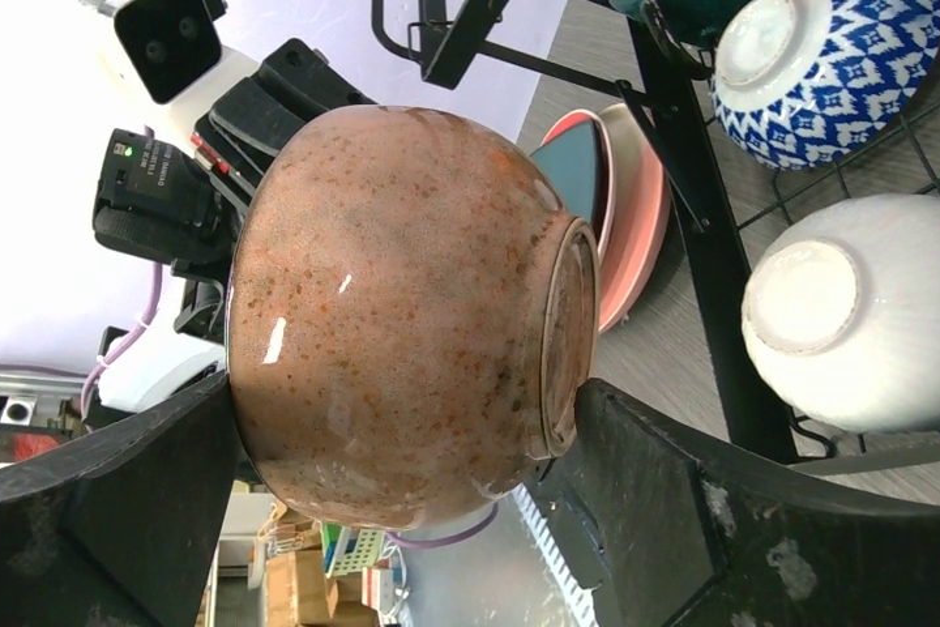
Prompt: hey, quick one: if someone slid the white bowl near (859,288) over to the tan speckled bowl near (413,314), would it be getting closer to the camera or farther from it?
Response: closer

Prompt: Is the blue-patterned bowl near (824,62) a place that the tan speckled bowl near (413,314) reaches by moving closer to the camera or farther from the camera?
Response: farther

Prompt: The blue-patterned bowl near (824,62): which way does the tan speckled bowl near (413,314) have to move to get there, right or left?
Response: right

Prompt: quick one: in the image, would the tan speckled bowl near (413,314) go down or up to get to the blue-patterned bowl near (824,62)?
Response: up

Prompt: Would a person carrying the tan speckled bowl near (413,314) over to the white bowl near (859,288) have to move it toward the right or the left side of the photo?
Response: right

